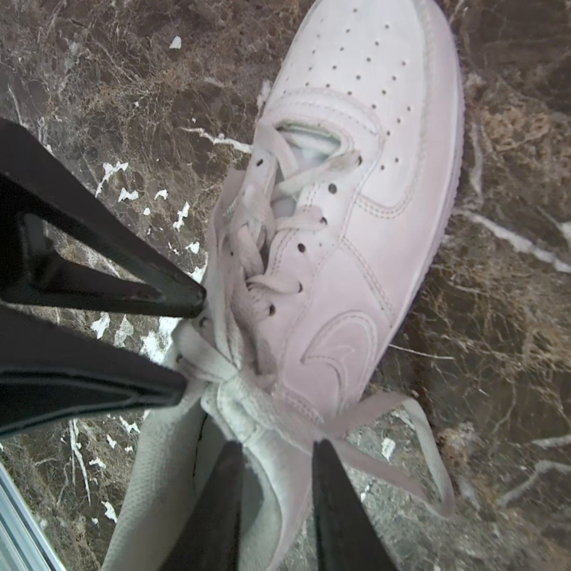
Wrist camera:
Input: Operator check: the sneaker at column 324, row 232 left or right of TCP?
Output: right
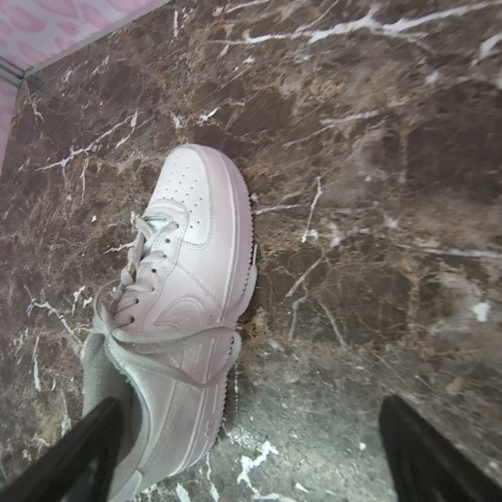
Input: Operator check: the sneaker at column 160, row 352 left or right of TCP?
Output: left
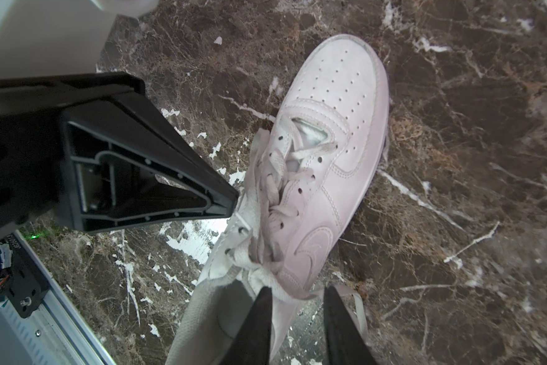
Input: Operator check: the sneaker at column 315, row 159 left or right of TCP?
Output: right
